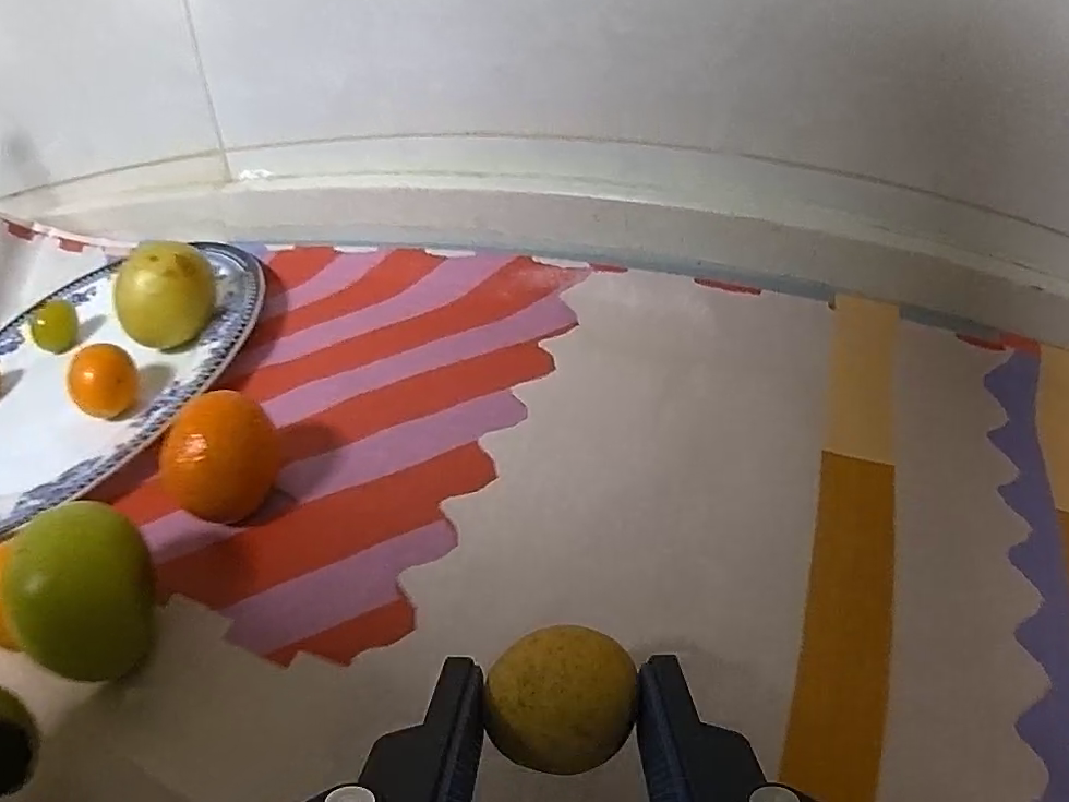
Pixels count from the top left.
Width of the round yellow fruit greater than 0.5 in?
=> yes
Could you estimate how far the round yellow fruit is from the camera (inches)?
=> 4.1
